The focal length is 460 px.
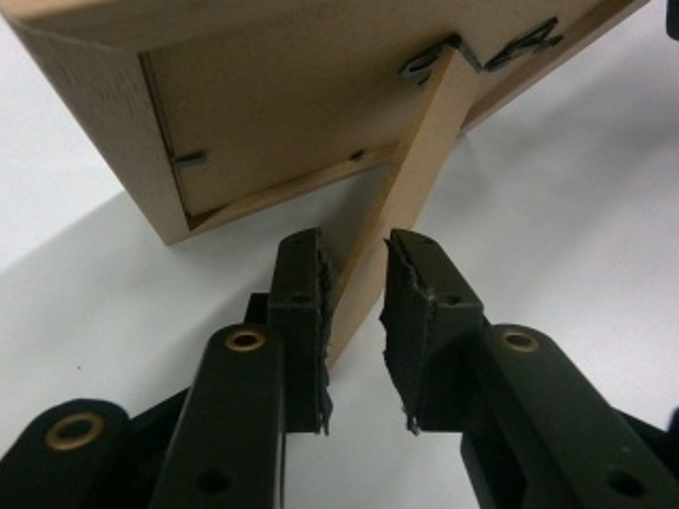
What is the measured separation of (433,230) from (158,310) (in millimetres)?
94

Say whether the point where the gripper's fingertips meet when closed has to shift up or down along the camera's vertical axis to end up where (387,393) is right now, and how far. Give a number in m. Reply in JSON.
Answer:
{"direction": "down", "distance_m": 0.032}

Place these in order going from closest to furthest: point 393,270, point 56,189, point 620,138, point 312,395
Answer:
1. point 312,395
2. point 393,270
3. point 56,189
4. point 620,138

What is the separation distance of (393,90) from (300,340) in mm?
55

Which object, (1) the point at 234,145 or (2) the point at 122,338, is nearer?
(1) the point at 234,145

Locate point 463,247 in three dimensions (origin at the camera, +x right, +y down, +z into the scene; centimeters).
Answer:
(4.2, -0.3, 15.8)

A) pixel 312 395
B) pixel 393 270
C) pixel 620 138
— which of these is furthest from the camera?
pixel 620 138

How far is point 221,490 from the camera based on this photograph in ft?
0.154

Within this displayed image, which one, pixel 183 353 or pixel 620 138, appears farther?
pixel 620 138

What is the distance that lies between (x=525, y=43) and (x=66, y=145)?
6.15 inches

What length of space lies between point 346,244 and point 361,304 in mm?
45

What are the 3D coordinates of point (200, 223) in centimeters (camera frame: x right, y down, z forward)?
(-4.2, -0.9, 13.7)

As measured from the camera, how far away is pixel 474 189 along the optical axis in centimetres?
17.0

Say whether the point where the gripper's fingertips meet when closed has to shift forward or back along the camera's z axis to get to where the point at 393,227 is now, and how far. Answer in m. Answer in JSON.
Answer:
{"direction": "back", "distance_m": 0.019}

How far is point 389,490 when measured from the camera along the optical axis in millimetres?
122

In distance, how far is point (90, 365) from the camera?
130mm

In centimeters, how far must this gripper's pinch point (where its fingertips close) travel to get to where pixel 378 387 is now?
3.8

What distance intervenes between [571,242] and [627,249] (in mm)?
19

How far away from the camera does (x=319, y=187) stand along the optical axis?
160 mm

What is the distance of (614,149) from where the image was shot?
0.185 meters

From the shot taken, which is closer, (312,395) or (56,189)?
(312,395)

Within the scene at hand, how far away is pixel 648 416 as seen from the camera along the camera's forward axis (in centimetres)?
13.7

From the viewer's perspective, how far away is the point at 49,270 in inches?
5.60

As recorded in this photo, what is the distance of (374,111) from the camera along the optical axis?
10.1cm

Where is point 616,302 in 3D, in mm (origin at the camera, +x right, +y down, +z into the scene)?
(89, 15, 153)

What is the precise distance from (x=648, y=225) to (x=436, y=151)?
0.114m

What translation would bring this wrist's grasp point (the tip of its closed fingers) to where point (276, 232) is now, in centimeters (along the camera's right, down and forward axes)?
(-2.4, -1.5, 4.2)
